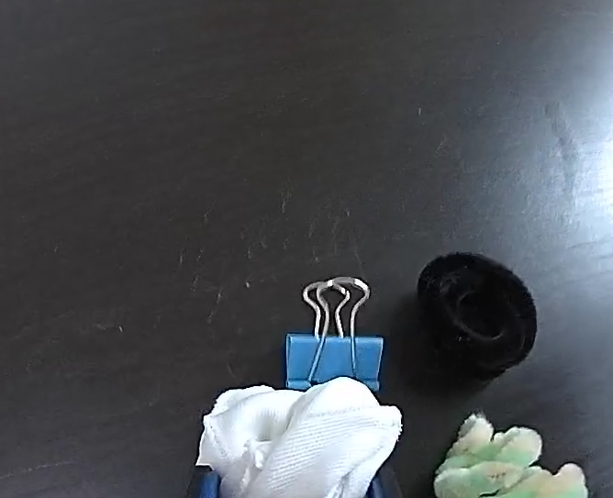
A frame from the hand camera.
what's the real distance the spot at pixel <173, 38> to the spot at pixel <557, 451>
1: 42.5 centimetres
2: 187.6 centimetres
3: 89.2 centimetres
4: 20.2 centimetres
4: 20.2 centimetres
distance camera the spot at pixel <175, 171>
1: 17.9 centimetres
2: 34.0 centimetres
1: 17.9 centimetres
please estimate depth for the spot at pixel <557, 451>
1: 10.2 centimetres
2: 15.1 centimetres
2: 15.1 centimetres
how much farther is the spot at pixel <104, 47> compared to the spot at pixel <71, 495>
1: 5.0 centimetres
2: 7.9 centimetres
2: 7.9 centimetres
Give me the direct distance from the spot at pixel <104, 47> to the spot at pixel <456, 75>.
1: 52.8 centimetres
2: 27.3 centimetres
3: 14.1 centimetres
3: 14.1 centimetres
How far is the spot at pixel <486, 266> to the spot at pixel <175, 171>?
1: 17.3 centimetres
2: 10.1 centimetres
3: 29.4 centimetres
2: 10.1 centimetres
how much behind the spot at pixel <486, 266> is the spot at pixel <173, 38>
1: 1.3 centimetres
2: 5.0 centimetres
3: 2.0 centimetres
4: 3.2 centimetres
2: 5.0 centimetres
